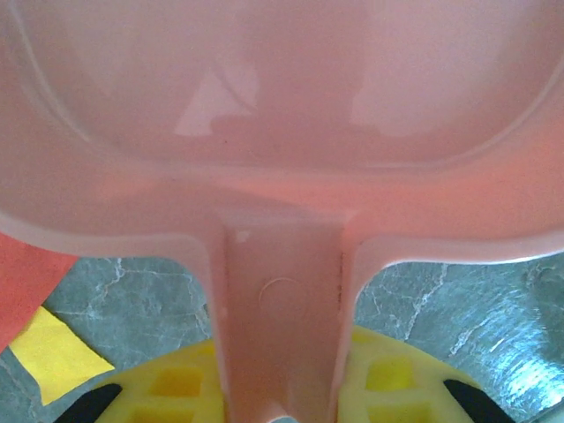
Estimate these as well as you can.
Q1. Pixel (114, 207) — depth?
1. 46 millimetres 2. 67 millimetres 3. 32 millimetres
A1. 2

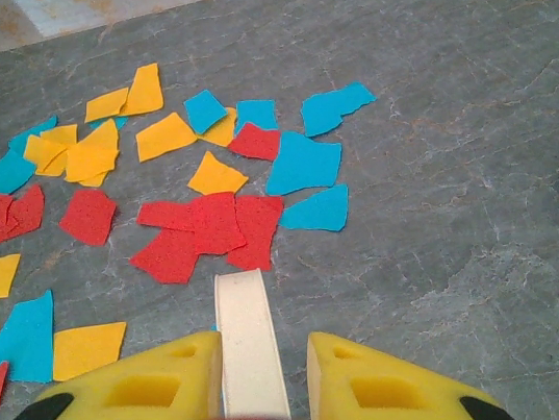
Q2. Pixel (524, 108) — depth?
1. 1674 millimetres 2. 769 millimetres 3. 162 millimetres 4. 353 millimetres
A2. 4

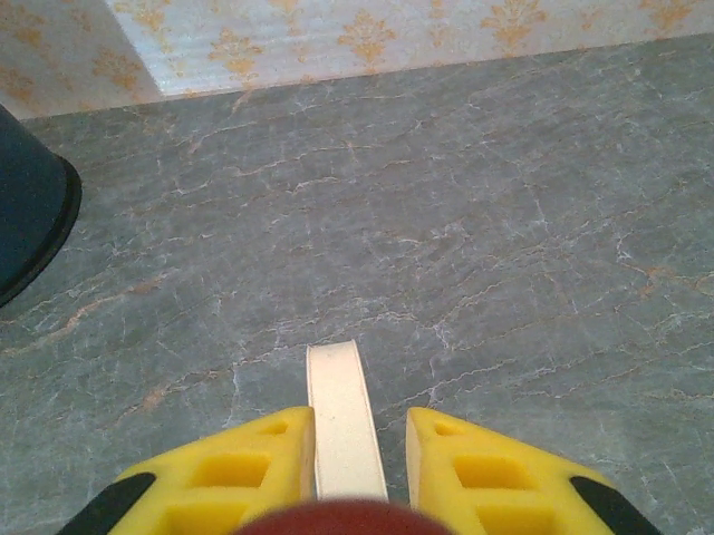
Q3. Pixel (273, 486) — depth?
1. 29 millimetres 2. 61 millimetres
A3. 2

